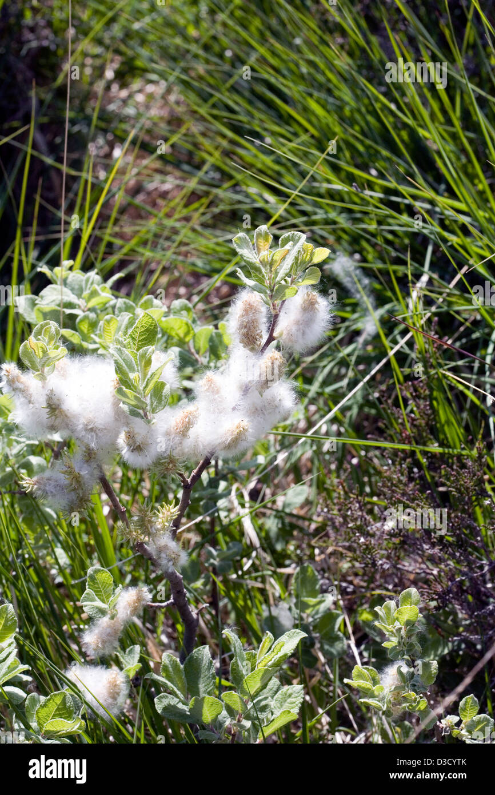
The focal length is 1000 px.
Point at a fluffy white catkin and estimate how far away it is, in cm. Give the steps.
Pixel: (114, 625)
Edges: (87, 655), (144, 587)
Apparent size = √((144 − 87)² + (655 − 587)²) = 89 px
Physical size ≈ 3.6 cm
Distance = focal length × physical size / apparent size = 1000 × 3.6 / 89 = 40.4 cm
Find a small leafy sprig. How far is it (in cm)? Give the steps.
Pixel: (235, 703)
Edges: (156, 701), (300, 685)
Apparent size = √((300 − 156)² + (701 − 685)²) = 145 px
Physical size ≈ 5.9 cm
Distance = focal length × physical size / apparent size = 1000 × 5.9 / 145 = 40.7 cm
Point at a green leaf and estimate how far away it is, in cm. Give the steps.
Pixel: (238, 659)
Edges: (230, 629), (239, 686)
Apparent size = √((239 − 230)² + (686 − 629)²) = 58 px
Physical size ≈ 2.3 cm
Distance = focal length × physical size / apparent size = 1000 × 2.3 / 58 = 39.7 cm
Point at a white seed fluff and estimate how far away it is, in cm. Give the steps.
Pixel: (101, 688)
Edges: (71, 667), (124, 704)
Apparent size = √((124 − 71)² + (704 − 667)²) = 65 px
Physical size ≈ 2.7 cm
Distance = focal length × physical size / apparent size = 1000 × 2.7 / 65 = 41.5 cm
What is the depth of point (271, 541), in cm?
57.2
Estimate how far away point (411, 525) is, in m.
0.489
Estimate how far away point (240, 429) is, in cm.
38.4
